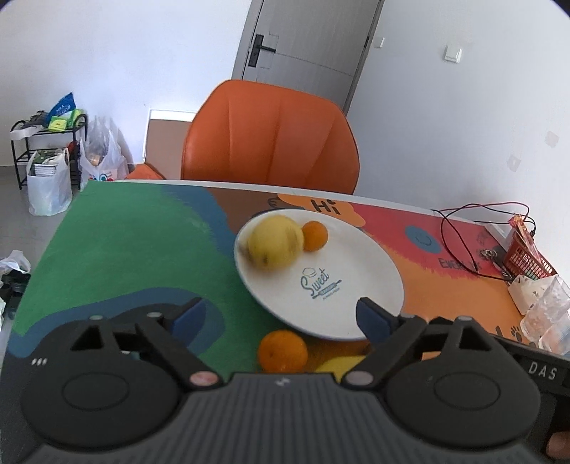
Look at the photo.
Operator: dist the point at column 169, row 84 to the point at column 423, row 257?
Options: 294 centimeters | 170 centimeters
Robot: 170 centimeters
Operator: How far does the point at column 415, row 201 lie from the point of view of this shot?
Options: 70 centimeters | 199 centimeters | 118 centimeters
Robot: 118 centimeters
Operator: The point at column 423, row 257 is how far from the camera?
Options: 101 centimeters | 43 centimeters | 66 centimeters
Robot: 43 centimeters
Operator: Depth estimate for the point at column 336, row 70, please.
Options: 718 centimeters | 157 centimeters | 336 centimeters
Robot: 157 centimeters
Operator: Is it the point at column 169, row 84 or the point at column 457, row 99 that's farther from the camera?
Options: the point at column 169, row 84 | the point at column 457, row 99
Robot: the point at column 169, row 84
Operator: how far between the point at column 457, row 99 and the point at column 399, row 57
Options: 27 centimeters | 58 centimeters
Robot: 58 centimeters
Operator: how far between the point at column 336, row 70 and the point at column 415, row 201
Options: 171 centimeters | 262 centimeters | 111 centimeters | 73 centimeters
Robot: 111 centimeters
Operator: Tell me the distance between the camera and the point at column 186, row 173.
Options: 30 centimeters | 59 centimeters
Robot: 59 centimeters
